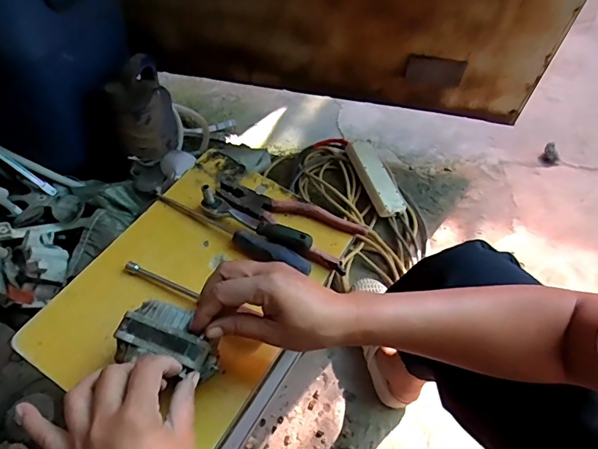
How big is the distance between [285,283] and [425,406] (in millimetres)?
615

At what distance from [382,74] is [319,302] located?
820 millimetres

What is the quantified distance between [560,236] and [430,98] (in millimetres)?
468

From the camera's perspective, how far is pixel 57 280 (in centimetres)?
85.2

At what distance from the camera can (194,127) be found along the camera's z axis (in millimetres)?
1263

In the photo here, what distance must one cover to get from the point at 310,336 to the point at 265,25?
0.831 m

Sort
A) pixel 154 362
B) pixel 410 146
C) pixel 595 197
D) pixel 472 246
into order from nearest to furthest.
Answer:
pixel 154 362 < pixel 472 246 < pixel 595 197 < pixel 410 146

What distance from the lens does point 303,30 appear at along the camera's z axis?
0.982 metres

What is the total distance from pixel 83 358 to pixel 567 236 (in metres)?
1.096

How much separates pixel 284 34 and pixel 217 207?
0.625 meters

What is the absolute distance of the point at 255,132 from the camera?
4.119 feet

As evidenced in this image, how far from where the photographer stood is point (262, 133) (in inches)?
49.75

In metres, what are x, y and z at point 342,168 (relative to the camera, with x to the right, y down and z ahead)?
(0.114, -0.147, 1.153)

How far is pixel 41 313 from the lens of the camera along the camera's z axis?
1.504 ft

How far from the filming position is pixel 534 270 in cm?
105.1

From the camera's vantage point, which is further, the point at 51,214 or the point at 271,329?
the point at 51,214

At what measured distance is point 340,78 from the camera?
3.562 ft

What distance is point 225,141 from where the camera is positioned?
48.04 inches

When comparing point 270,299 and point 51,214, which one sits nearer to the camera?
point 270,299

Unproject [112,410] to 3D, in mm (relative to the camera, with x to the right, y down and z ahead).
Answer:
(-129, 129, 304)

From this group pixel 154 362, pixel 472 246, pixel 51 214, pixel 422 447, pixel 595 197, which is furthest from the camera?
pixel 595 197

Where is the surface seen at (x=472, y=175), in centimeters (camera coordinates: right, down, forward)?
(47.5, -13.5, 120.1)
